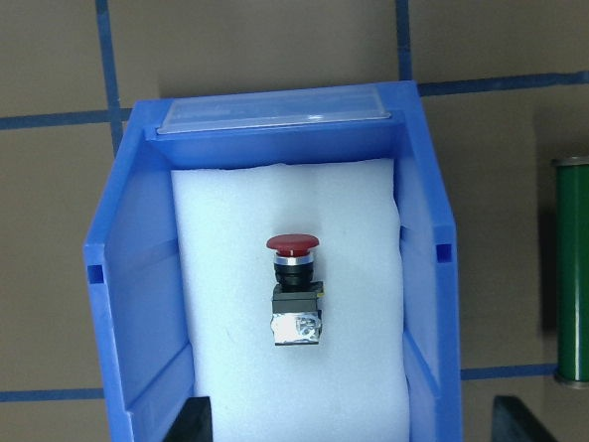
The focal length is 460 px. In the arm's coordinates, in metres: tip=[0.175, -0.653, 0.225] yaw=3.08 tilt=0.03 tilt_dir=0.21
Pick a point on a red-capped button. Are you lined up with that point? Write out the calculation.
Red-capped button: pixel (292, 243)
Going straight down, the gripper lands at: (344, 286)
Gap right in the picture ≈ -0.037 m
Gap up in the picture ≈ 0.036 m
Picture right, in the arm's axes = (cos(yaw), sin(yaw)) = (cos(3.08), sin(3.08)) = (-0.998, 0.062)
Picture up, in the arm's axes = (-sin(yaw), cos(yaw)) = (-0.062, -0.998)
Move = gap right × picture right + gap up × picture up = -0.037 × (-0.998, 0.062) + 0.036 × (-0.062, -0.998) = (0.035, -0.038) m
Target = tip + move = (0.175, -0.653) + (0.035, -0.038) = (0.210, -0.691) m
Length of the move = √(0.035² + (-0.038)²) = 0.052 m
Lined up (within 0.02 m)? 0.052 ≥ 0.02, so no
